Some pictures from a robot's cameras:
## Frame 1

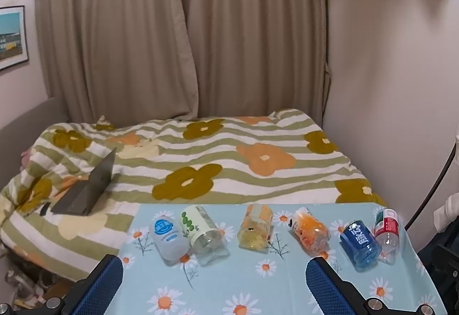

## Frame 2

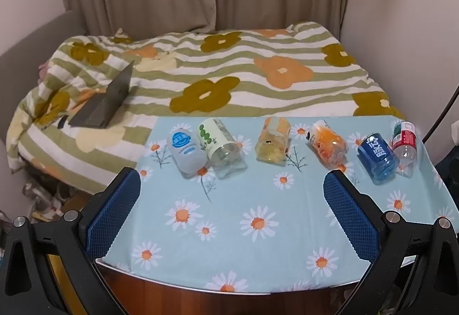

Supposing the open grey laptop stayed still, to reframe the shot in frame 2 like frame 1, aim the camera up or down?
up
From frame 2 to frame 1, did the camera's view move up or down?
up
